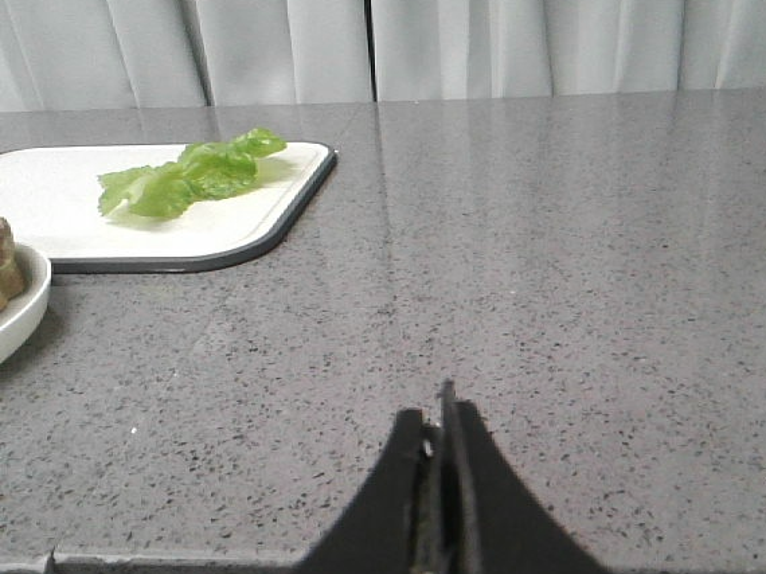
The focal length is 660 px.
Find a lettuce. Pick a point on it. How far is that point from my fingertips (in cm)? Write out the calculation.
Where the fingertips would meet: pixel (442, 457), depth ≈ 11.7 cm
Lettuce: pixel (217, 170), depth ≈ 47.3 cm
Forward = object depth - fingertip depth = 47.3 - 11.7 = 35.6 cm
Right of the fingertips ≈ -15.2 cm
Down from the fingertips ≈ -10.7 cm
Total distance = √(forward² + right² + down²) = √(35.6² + (-15.2)² + (-10.7)²) = 40.2 cm
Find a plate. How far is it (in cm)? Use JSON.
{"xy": [22, 315], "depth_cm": 29.5}
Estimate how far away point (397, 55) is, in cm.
74.1
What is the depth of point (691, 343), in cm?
28.9
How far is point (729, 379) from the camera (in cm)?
26.4
